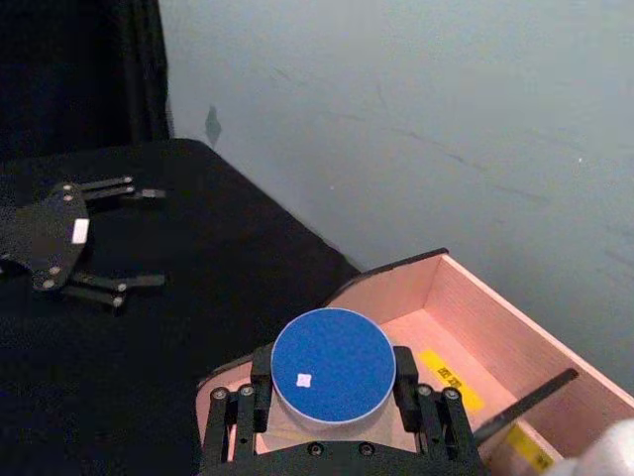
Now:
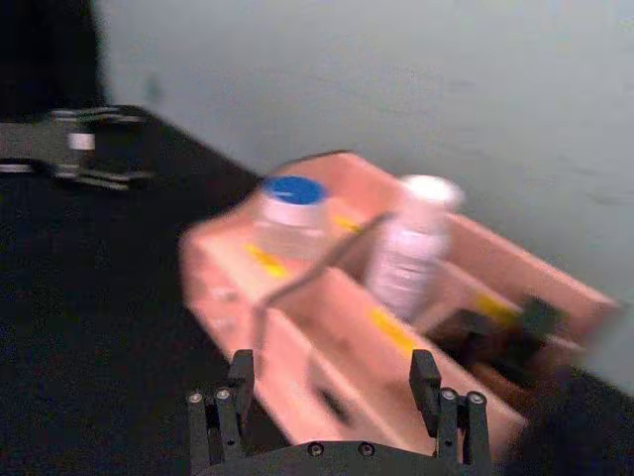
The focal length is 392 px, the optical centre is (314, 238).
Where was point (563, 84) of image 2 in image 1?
out of view
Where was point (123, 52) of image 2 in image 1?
[185, 82]
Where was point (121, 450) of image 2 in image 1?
out of view
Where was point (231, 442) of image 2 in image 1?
on the gripper
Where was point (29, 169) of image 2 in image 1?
[4, 271]
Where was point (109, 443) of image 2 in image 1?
out of view
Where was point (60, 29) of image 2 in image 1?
[125, 59]
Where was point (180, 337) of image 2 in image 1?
out of view
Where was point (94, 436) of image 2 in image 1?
out of view
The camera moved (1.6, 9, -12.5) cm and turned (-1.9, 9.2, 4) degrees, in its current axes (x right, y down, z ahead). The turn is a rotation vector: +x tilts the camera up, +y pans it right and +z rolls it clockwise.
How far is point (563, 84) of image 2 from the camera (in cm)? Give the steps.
Match in image 1: out of view, so can't triangulate
Depth ≈ 32.5 cm
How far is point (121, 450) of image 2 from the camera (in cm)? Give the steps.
Match in image 1: out of view, so can't triangulate
Depth ≈ 27.8 cm
